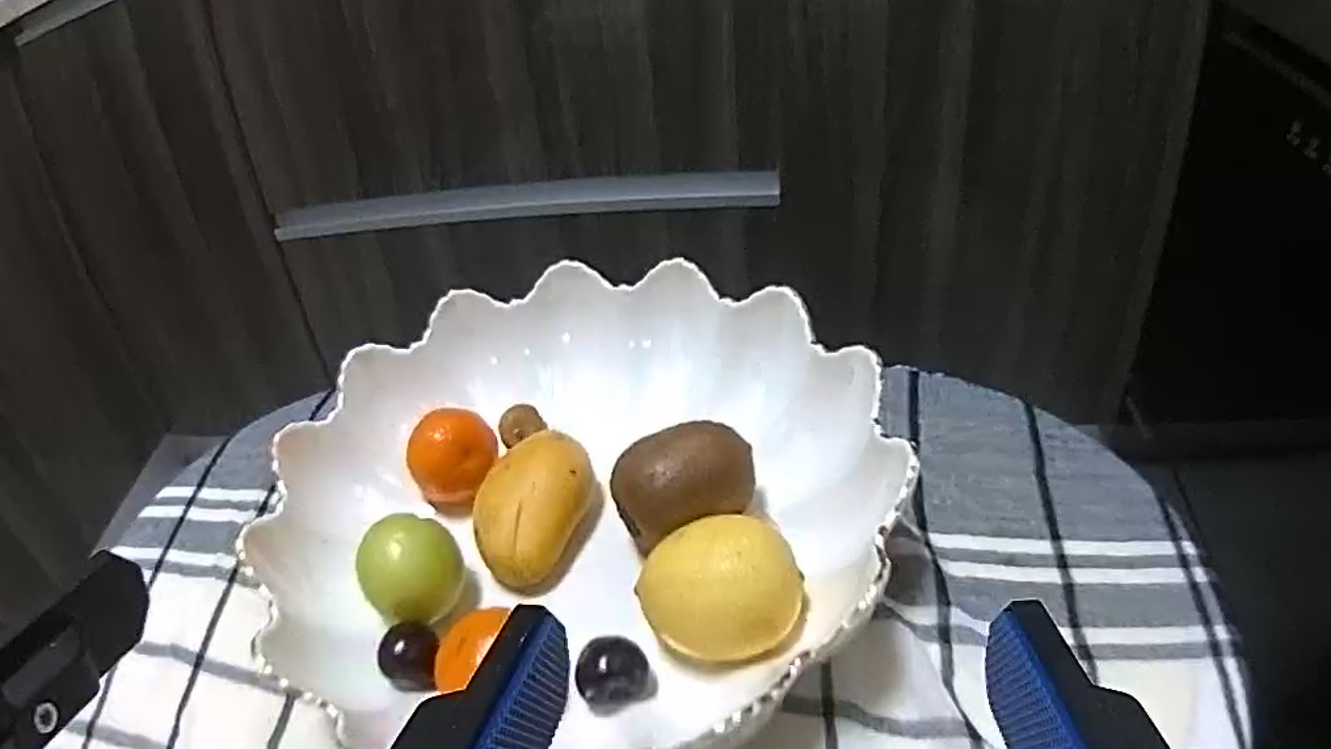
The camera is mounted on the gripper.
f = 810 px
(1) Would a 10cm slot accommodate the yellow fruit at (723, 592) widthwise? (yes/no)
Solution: yes
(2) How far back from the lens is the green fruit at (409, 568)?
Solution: 30cm
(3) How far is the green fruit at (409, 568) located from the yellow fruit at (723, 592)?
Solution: 13cm
